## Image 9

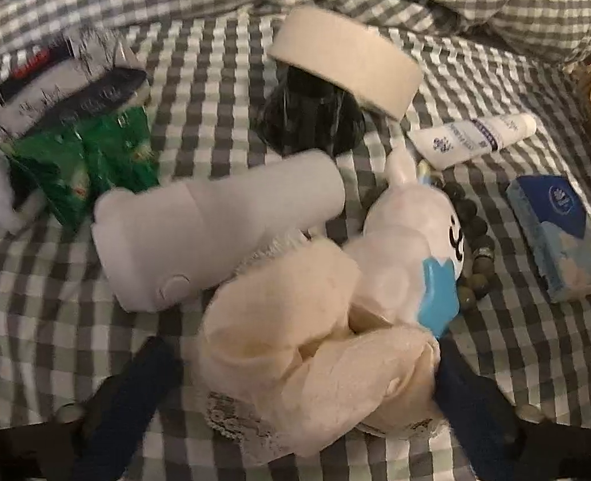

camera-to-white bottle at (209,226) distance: 0.114 m
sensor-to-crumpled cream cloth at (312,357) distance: 0.089 m
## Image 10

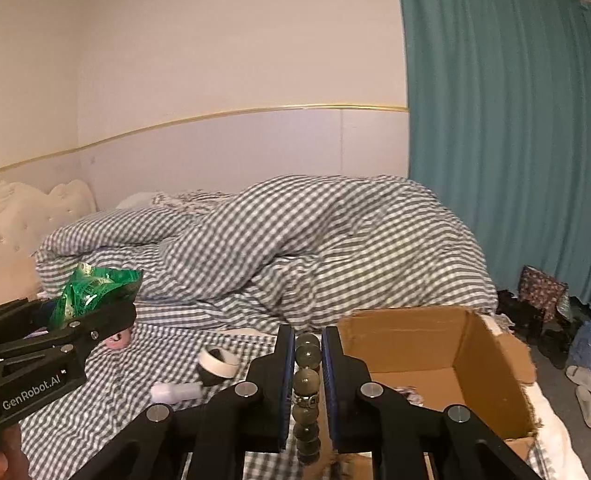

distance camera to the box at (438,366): 0.473 m
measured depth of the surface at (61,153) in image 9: 0.131 m
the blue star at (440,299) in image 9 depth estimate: 0.103 m
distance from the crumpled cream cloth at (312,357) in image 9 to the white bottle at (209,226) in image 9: 0.054 m
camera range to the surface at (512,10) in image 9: 0.232 m
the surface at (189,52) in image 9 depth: 0.224 m
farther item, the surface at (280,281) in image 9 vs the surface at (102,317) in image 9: the surface at (102,317) in image 9
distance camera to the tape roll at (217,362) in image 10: 0.492 m
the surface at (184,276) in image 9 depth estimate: 0.112 m
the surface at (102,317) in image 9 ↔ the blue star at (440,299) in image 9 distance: 0.125 m
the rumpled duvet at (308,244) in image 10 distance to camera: 0.626 m
